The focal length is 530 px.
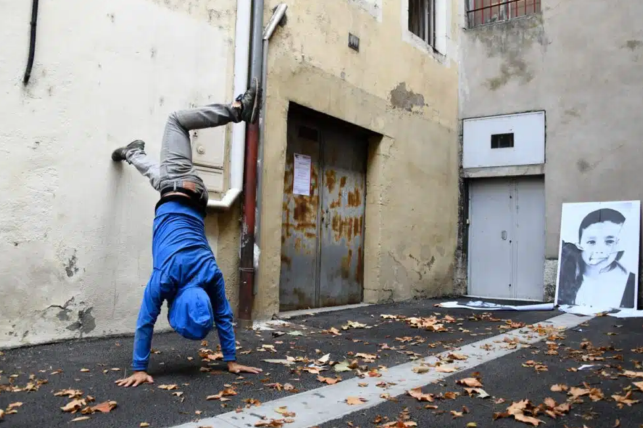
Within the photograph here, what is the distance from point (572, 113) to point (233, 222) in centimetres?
631

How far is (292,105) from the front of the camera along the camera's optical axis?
22.5ft

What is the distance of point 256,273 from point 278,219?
2.67ft

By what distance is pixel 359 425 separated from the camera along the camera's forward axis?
3.01 metres

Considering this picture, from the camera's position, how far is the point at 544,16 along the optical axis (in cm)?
939

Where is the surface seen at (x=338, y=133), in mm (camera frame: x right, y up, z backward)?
(259, 1199, -7931)

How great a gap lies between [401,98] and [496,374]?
5432mm

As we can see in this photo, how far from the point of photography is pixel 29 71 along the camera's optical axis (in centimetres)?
441

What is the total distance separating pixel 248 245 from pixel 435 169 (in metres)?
4.66

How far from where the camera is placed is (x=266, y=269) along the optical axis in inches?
249

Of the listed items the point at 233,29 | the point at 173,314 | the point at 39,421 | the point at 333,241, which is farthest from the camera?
the point at 333,241

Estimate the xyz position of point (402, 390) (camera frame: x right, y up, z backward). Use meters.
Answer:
(0.56, -1.22, -3.68)

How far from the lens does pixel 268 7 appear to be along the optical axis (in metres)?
6.37

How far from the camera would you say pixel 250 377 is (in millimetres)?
3893

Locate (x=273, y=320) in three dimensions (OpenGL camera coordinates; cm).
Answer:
(-57, -124, -625)

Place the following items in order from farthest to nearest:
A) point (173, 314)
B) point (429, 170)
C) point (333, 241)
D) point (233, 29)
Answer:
point (429, 170) → point (333, 241) → point (233, 29) → point (173, 314)

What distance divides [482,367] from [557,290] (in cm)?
496

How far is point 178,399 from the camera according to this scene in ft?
10.9

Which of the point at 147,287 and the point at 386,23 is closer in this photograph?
the point at 147,287

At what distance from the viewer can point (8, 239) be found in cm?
432

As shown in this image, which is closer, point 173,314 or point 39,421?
point 39,421

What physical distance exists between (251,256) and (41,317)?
7.10 feet
